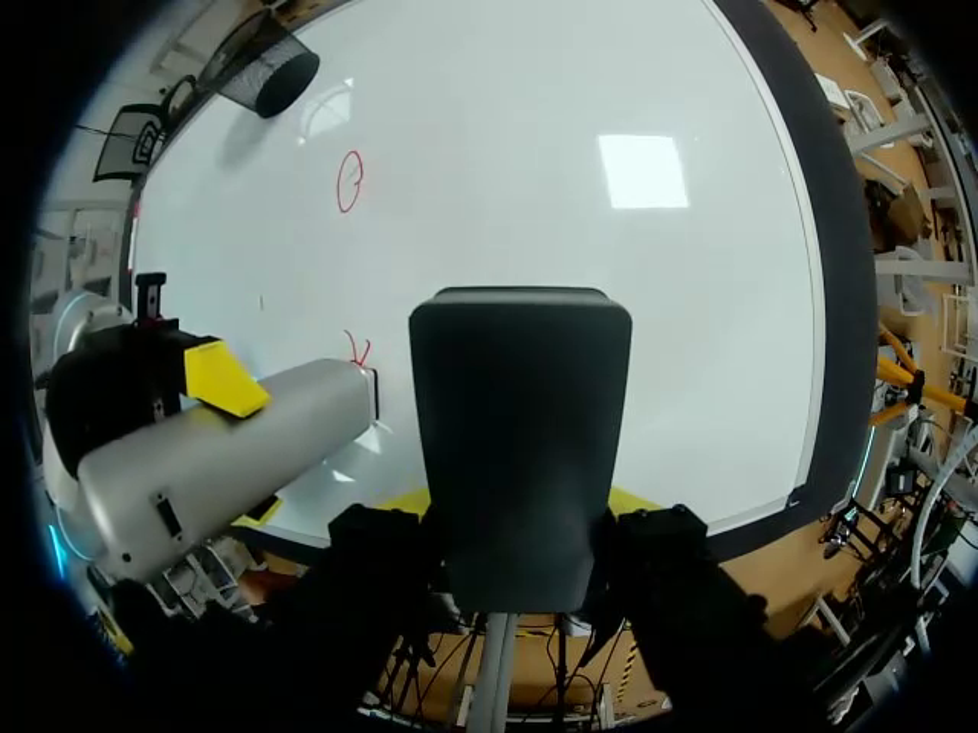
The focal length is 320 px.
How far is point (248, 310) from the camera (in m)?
0.207
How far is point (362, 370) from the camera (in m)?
0.193
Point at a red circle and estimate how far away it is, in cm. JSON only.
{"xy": [352, 177], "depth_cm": 17.8}
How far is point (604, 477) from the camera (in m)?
0.081
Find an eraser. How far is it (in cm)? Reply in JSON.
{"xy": [518, 411], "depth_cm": 7.4}
